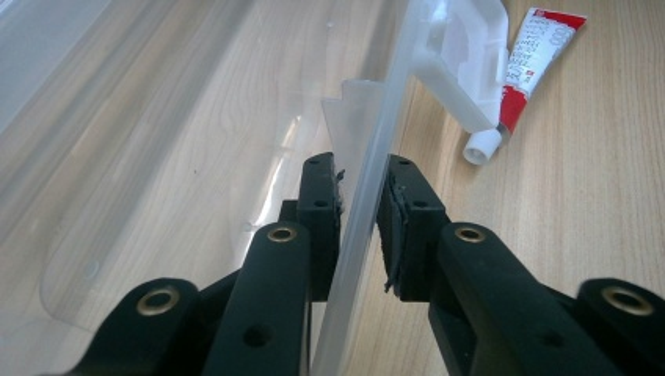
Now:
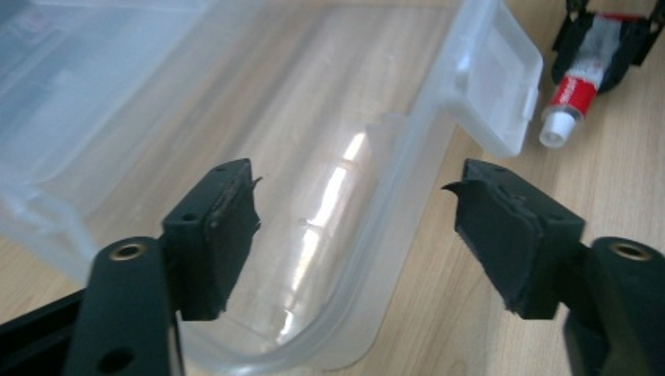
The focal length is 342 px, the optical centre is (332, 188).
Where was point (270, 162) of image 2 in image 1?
[198, 155]
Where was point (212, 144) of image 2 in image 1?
[120, 141]
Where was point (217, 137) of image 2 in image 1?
[126, 131]
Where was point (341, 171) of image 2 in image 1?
[281, 162]
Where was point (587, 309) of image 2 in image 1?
on the gripper
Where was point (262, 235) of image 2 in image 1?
[196, 251]
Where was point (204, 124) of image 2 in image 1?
[108, 116]
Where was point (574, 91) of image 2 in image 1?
moved
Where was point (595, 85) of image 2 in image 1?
moved
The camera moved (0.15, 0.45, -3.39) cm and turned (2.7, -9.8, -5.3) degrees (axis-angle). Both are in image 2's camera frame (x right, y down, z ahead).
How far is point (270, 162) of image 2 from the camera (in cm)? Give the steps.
Same point in image 1: (198, 155)
Lens distortion: small
Without the rotation = (198, 155) rotated by (-2.7, 9.8, 5.3) degrees = (265, 163)
Disparity in x = 265 - 270 = -5 px, too small to triangulate
Depth by eye ≈ 25.7 cm
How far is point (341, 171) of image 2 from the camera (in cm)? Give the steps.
Same point in image 1: (281, 162)
Lens distortion: small
Without the rotation = (281, 162) rotated by (-2.7, 9.8, 5.3) degrees = (342, 177)
Disparity in y = 177 - 171 = 6 px, too small to triangulate
Depth by eye ≈ 23.9 cm
